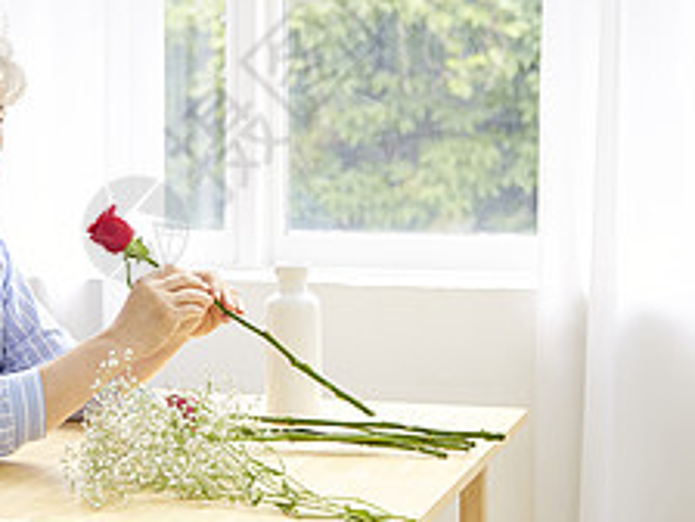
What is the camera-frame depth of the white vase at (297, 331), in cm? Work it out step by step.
Edges: (294, 265), (294, 416)
Real size across the view ≈ 21.4 cm
Apparent size = 416 - 265 = 151 px
Focal length ≈ 1600 px
Distance from the camera = focal length * real size / apparent size = 1600 * 21.4 / 151 = 226.8 cm
